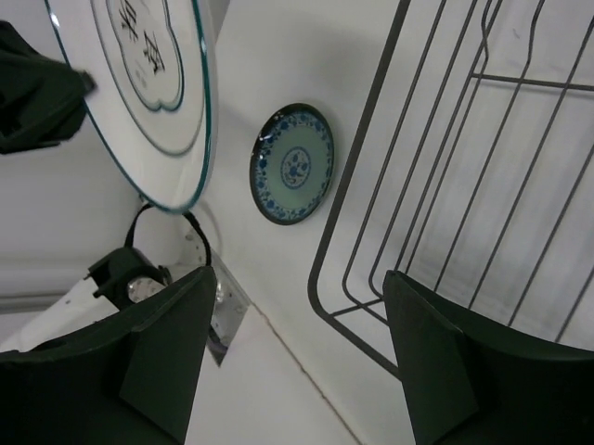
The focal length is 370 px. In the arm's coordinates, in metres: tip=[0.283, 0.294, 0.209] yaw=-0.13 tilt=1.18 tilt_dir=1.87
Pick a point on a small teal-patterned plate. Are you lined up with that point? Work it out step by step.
Small teal-patterned plate: at (291, 166)
Where the gripper would land if lowered straight down: (481, 278)
Offset right in the image ≈ -0.219 m
Offset up in the image ≈ 0.144 m
Image right, in the arm's axes = (cos(yaw), sin(yaw)) = (cos(-0.13), sin(-0.13)) = (0.992, -0.130)
Image up, in the arm's axes = (-sin(yaw), cos(yaw)) = (0.130, 0.992)
Move = offset right × image right + offset up × image up = -0.219 × (0.992, -0.130) + 0.144 × (0.130, 0.992) = (-0.199, 0.171) m
New position = tip + move = (0.283, 0.294) + (-0.199, 0.171) = (0.084, 0.465) m
Length of the move = √((-0.199)² + 0.171²) = 0.262 m
Lined up (within 0.02 m)? 0.262 ≥ 0.02, so no
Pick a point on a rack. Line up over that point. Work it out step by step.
Rack: at (475, 173)
Where the gripper would land if lowered straight down: (481, 278)
Offset right in the image ≈ 0.001 m
Offset up in the image ≈ 0.089 m
Image right, in the arm's axes = (cos(yaw), sin(yaw)) = (cos(-0.13), sin(-0.13)) = (0.992, -0.130)
Image up, in the arm's axes = (-sin(yaw), cos(yaw)) = (0.130, 0.992)
Move = offset right × image right + offset up × image up = 0.001 × (0.992, -0.130) + 0.089 × (0.130, 0.992) = (0.013, 0.088) m
New position = tip + move = (0.283, 0.294) + (0.013, 0.088) = (0.296, 0.382) m
Length of the move = √(0.013² + 0.088²) = 0.089 m
Lined up to begin with (within 0.02 m)? 0.089 ≥ 0.02, so no
